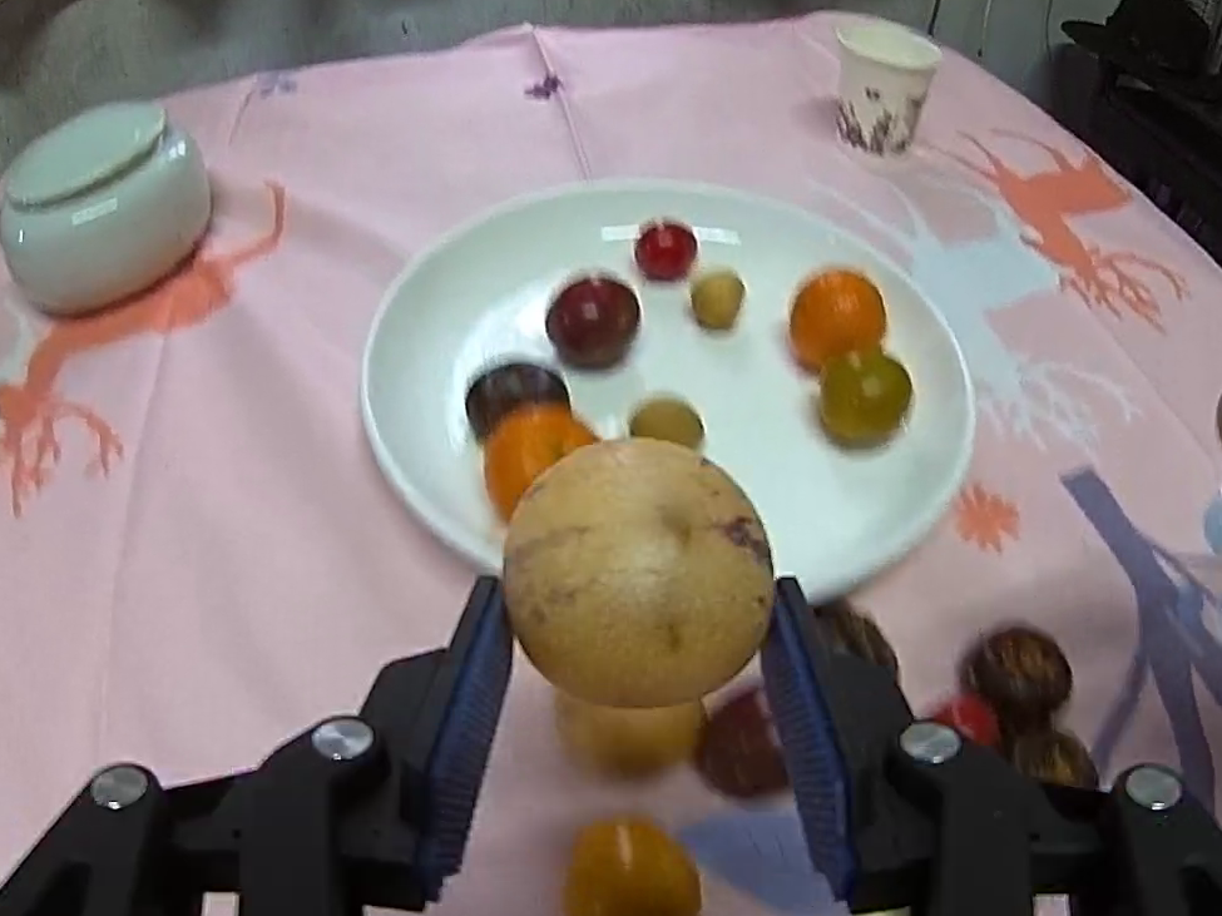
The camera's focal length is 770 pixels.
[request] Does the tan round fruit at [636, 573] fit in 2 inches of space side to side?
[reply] yes
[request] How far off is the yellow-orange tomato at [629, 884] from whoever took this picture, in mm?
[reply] 173 millimetres
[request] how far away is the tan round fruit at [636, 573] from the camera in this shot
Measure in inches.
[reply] 3.9 inches
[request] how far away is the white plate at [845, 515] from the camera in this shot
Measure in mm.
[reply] 291 millimetres
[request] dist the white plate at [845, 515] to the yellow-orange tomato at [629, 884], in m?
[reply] 0.166 metres
